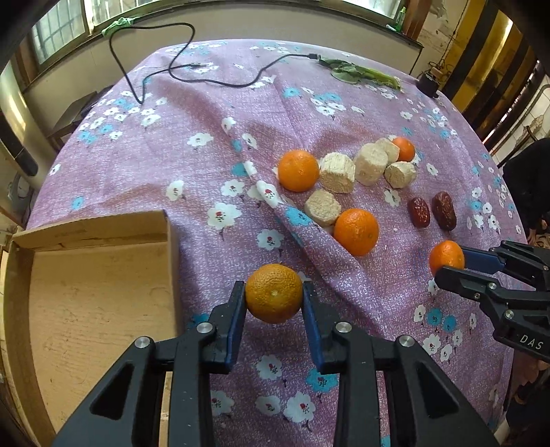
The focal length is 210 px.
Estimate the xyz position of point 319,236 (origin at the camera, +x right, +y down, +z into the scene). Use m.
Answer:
(0.032, 0.003, 0.146)

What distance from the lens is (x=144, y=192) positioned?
16.3 centimetres

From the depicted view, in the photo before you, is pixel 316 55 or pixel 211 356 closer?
pixel 211 356

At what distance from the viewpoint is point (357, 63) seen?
1.175ft

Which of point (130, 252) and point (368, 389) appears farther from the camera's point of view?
point (130, 252)

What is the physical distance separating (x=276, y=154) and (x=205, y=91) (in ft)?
0.40

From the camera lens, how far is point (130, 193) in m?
0.16

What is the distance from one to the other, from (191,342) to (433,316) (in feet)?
0.65

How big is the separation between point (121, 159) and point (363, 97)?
368mm

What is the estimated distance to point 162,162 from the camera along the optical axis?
0.595 ft

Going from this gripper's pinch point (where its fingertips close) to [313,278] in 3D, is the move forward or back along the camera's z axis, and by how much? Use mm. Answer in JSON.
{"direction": "forward", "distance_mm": 20}

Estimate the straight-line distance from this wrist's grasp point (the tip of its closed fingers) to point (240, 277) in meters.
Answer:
0.03

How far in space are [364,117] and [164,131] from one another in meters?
0.26

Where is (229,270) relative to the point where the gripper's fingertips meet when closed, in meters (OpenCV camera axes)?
(-0.032, -0.008, 0.016)

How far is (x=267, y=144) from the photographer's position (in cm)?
18.3

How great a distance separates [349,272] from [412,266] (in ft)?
0.26

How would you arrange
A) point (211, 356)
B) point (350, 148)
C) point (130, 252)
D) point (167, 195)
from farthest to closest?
point (350, 148) → point (167, 195) → point (130, 252) → point (211, 356)

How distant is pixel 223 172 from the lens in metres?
0.18

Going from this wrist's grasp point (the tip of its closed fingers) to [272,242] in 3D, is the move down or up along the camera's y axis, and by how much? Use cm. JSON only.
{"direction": "up", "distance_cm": 2.7}

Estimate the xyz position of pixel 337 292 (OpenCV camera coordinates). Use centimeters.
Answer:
(4.3, 4.2, 13.8)

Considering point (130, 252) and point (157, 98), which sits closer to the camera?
point (130, 252)

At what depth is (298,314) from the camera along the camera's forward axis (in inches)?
5.46

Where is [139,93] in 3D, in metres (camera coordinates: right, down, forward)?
(-0.222, -0.228, 0.237)

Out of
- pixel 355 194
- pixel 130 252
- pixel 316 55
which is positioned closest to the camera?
pixel 130 252

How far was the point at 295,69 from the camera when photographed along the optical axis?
11.46 inches

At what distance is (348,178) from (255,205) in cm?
7.9

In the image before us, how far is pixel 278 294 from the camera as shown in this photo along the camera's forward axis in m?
0.10
